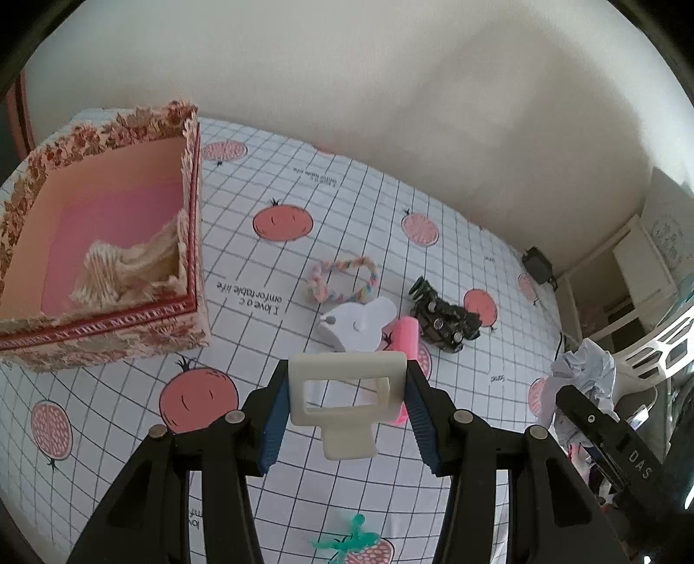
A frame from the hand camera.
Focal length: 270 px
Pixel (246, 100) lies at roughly 38.9 cm from the camera.
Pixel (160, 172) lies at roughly 25.1 cm from the camera.
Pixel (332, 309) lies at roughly 27.7 cm from the camera.
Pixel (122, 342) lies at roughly 14.4 cm from the camera.
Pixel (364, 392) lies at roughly 24.6 cm from the camera.
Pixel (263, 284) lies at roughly 26.4 cm from the camera.
